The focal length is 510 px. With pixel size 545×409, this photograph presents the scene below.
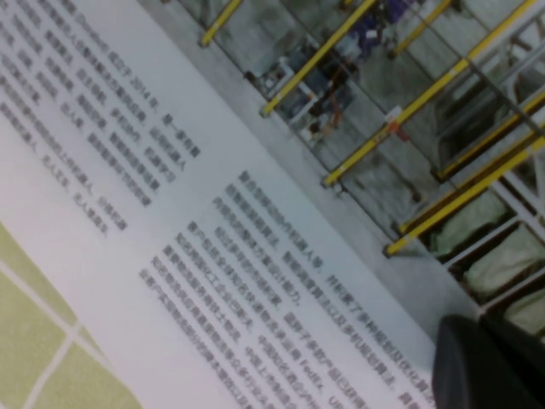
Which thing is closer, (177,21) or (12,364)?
(177,21)

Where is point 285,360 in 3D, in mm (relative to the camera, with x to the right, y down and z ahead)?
(4, 38, 135)

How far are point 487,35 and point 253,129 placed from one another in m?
0.060

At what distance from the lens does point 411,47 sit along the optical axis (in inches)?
4.97

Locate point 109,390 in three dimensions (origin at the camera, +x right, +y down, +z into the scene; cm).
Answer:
(-4.8, 5.2, 15.5)

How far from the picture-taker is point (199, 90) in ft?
0.446

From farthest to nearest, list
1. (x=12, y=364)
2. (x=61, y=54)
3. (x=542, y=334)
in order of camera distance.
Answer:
(x=12, y=364)
(x=61, y=54)
(x=542, y=334)

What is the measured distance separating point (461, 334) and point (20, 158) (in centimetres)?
12.6

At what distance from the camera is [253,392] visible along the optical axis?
0.451 ft

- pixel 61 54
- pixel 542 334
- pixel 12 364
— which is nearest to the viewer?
pixel 542 334

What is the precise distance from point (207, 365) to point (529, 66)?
0.109 meters

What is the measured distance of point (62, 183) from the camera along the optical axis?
148 mm

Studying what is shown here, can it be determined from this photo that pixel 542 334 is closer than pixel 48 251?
Yes

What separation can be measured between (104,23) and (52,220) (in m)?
0.057

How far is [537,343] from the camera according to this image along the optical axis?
0.100 meters

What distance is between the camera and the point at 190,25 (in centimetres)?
13.6

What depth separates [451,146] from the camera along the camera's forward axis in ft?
0.409

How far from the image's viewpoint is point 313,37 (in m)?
0.132

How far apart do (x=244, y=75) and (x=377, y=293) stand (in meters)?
0.066

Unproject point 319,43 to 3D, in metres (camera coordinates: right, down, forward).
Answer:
(0.012, -0.043, 0.131)

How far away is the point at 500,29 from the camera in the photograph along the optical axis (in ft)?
0.396
